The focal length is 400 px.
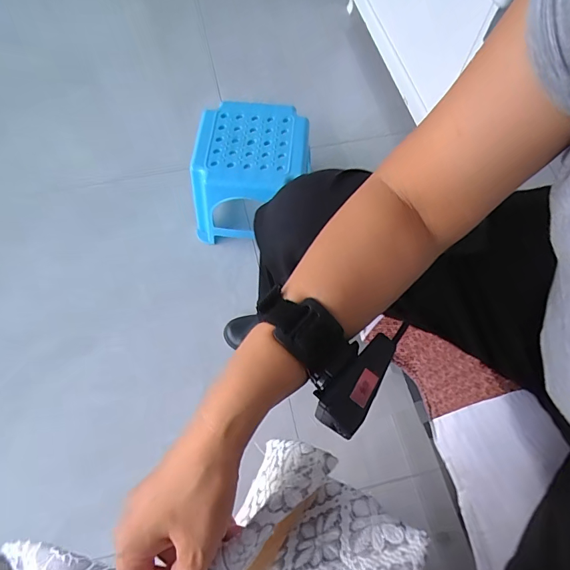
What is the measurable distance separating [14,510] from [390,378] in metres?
0.726

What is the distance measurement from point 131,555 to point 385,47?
145.2 cm

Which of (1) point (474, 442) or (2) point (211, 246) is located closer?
(1) point (474, 442)

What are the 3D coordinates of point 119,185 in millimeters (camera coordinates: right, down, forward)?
(-405, -242, 974)

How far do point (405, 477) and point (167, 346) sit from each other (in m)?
0.527

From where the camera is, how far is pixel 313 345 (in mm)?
252

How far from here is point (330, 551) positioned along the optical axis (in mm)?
284

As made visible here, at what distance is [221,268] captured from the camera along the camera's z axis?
908 mm

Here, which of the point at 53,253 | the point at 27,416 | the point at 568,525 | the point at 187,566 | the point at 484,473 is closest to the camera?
the point at 187,566

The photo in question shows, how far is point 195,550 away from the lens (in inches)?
8.51

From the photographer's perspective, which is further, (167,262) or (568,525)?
(167,262)

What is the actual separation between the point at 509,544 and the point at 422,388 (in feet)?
0.673

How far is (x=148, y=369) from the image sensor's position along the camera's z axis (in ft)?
2.664

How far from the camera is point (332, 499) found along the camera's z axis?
1.039ft

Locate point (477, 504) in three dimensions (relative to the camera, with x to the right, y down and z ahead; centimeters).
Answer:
(23.8, 27.1, 49.4)

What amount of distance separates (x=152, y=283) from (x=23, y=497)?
0.453 meters

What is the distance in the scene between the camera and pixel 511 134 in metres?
0.229

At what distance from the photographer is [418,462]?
751 mm

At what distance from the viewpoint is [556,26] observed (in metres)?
0.184

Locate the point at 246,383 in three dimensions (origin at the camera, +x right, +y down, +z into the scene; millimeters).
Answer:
(-23, 58, 237)

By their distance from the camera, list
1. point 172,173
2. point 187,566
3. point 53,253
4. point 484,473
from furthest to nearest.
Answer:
point 172,173 → point 53,253 → point 484,473 → point 187,566

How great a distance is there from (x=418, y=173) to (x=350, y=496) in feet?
0.802

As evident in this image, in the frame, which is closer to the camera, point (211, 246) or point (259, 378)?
point (259, 378)
